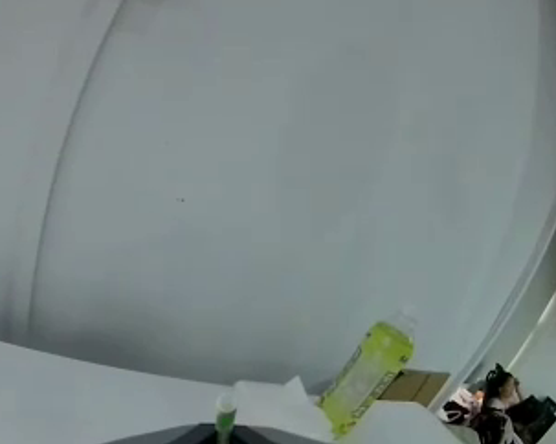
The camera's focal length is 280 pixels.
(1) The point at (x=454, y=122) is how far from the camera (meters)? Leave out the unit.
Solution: 0.603
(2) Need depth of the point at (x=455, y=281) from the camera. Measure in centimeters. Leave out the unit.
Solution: 84.2
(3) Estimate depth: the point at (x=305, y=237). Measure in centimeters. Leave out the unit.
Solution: 48.7
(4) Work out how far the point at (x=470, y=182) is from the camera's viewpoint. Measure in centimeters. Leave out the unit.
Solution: 70.8
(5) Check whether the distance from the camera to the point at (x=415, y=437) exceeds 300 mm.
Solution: yep
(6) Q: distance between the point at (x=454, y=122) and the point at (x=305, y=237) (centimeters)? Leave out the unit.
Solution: 44.8
